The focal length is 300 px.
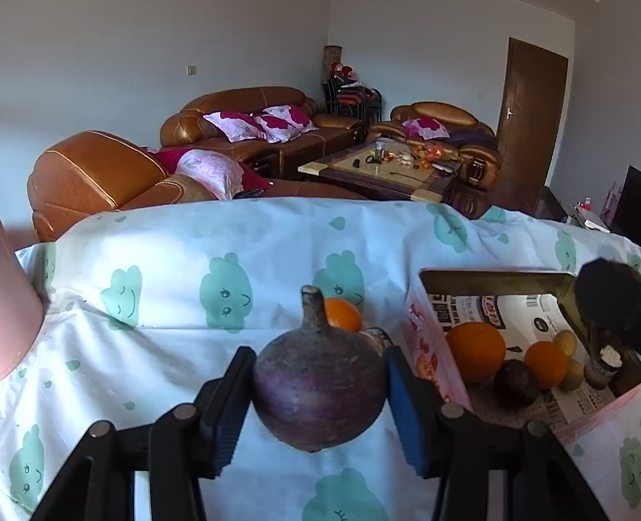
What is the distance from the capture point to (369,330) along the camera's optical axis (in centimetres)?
19.3

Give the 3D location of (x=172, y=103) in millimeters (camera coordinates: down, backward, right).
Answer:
(-1375, -2122, -1270)

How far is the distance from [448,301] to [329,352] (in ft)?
0.604

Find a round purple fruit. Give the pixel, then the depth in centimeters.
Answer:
[320,393], 8.7 centimeters

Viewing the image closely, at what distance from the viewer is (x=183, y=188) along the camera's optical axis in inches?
37.55

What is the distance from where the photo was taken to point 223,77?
2.487m

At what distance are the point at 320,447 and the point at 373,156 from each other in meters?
1.977

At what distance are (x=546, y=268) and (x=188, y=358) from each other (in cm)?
35.5

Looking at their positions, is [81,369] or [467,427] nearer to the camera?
[467,427]

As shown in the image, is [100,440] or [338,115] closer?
[100,440]

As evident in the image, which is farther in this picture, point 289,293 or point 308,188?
point 308,188

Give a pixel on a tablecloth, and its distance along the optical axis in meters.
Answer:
[189,334], 0.216 meters

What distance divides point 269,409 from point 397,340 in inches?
6.08

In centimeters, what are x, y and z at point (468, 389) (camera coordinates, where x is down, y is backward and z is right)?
(9.1, -18.2, 10.6)

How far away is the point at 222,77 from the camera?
2.478 m

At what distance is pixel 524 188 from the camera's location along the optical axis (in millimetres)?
3491

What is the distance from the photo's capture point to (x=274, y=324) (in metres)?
0.229

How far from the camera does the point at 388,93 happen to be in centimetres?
379.6

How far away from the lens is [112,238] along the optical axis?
230mm
